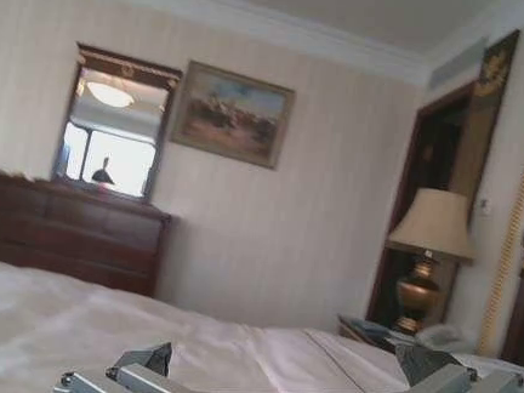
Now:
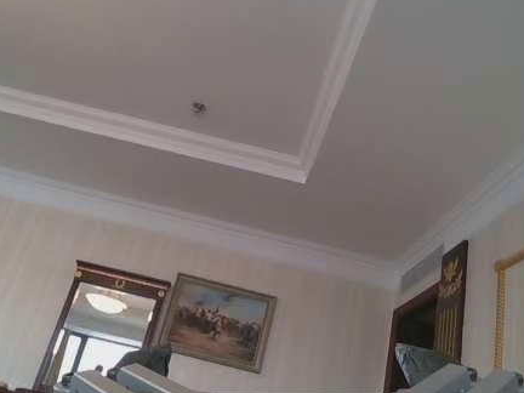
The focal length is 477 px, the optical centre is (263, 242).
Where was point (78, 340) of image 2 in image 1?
[83, 133]
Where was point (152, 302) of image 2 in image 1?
[162, 94]
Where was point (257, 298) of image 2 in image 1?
[275, 92]
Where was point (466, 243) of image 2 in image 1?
[518, 33]
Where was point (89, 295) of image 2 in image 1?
[92, 85]
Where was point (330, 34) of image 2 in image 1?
out of view
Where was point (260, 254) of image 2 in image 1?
[279, 41]
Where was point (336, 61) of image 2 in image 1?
out of view
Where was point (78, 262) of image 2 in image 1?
[79, 45]
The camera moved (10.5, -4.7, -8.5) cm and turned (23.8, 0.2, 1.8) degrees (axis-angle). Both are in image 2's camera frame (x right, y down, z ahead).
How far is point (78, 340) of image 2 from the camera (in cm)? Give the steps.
In image 1: (83, 133)
Lens distortion: small
Corrected for the turn = (83, 133) rotated by (-23.8, -0.2, -1.8) degrees = (82, 340)
Shift in x = 82 − 78 = 4 px, too small to triangulate
Depth ≈ 345.5 cm
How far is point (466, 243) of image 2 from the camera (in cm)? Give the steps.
In image 1: (518, 33)
Lens distortion: small
Corrected for the turn = (518, 33) rotated by (-23.8, -0.2, -1.8) degrees = (491, 236)
Shift in x = 491 − 466 = 25 px
Pixels from centre = 491 − 263 = 228 px
Depth = (focal length × move right − pixels from centre × move ahead) / shift = (477 × 10.5 − 228 × (-8.5)) / 25 = (5008.5 − (-1938)) / 25 = 6946.5 / 25 = 277.9 cm
